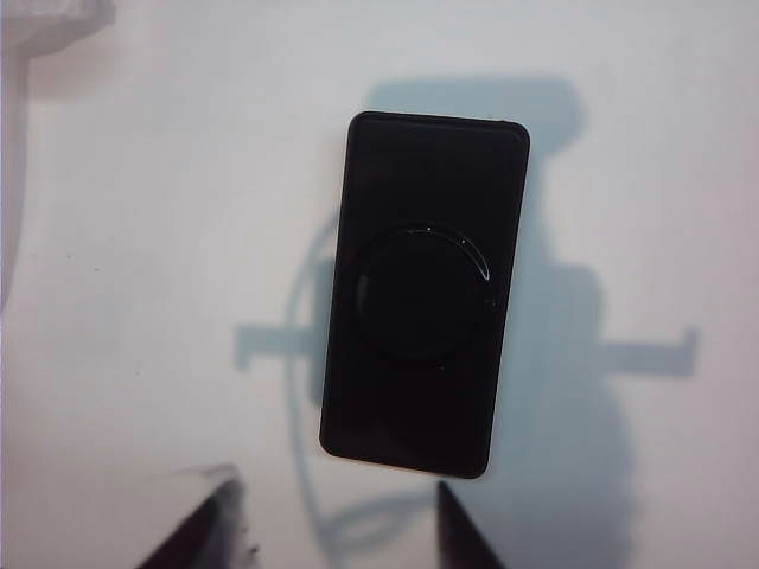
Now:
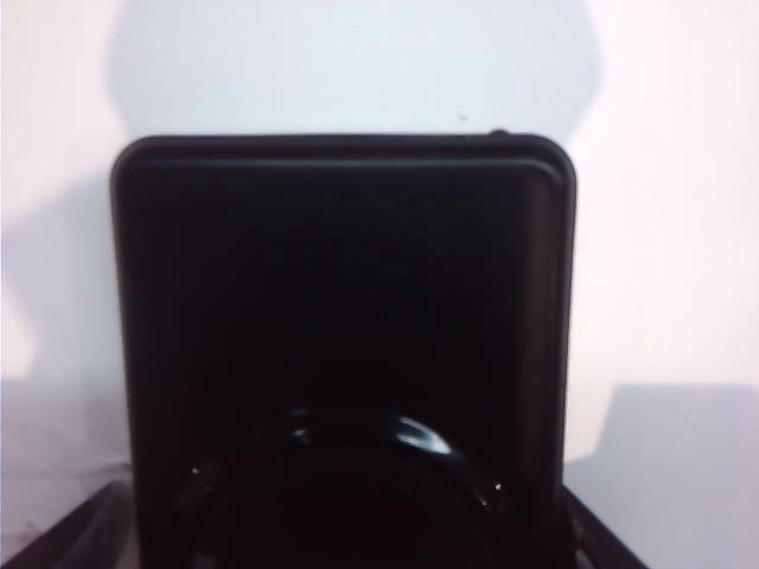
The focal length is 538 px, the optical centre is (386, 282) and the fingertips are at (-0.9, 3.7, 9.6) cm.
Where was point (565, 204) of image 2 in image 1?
[523, 149]
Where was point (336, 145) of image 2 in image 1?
[435, 117]
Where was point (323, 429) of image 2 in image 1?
[417, 228]
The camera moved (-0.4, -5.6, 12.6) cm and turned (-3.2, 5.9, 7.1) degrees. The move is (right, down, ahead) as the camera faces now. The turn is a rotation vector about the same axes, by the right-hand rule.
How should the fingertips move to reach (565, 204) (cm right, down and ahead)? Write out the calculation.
Match in image 1: (523, 149)
Lens distortion: small
Without the rotation = (523, 149) rotated by (3.2, -5.9, -7.1) degrees = (448, 107)
Disparity in x = 448 - 565 = -117 px
Pixels from centre = 448 - 386 = 62 px
Depth = (focal length × move right - pixels from centre × move ahead) / disparity = (538 × (-0.4) - 62 × 12.6) / (-117) = (-215.2 - 781.2) / (-117) = -996.4 / (-117) = 8.5 cm
Right of the camera = (x - centre x) × depth / focal length = (565 - 386) × 8.5 / 538 = 2.8 cm
Down from the camera = (y - centre y) × depth / focal length = (204 - 282) × 8.5 / 538 = -1.2 cm
Offset = (right, down, depth) - fingertips = (2.8, -1.2, 8.5) - (-0.9, 3.7, 9.6) = (3.7, -4.9, -1.1) cm
If I closed now, would that point be between the fingertips? no
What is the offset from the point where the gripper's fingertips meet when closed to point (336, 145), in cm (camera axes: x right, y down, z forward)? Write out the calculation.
Match in image 1: (435, 117)
Lens distortion: small
Without the rotation = (435, 117) rotated by (3.2, -5.9, -7.1) degrees = (357, 83)
Disparity in y = 83 - 145 = -62 px
Pixels from centre = 83 - 282 = -199 px
Depth = (focal length × move down - pixels from centre × move ahead) / disparity = (538 × (-5.6) - (-199) × 12.6) / (-62) = (-3012.8 - (-2507.4)) / (-62) = -505.4 / (-62) = 8.2 cm
Right of the camera = (x - centre x) × depth / focal length = (336 - 386) × 8.2 / 538 = -0.8 cm
Down from the camera = (y - centre y) × depth / focal length = (145 - 282) × 8.2 / 538 = -2.1 cm
Offset = (right, down, depth) - fingertips = (-0.8, -2.1, 8.2) - (-0.9, 3.7, 9.6) = (0.1, -5.8, -1.4) cm
If I closed now, would that point be between the fingertips? no
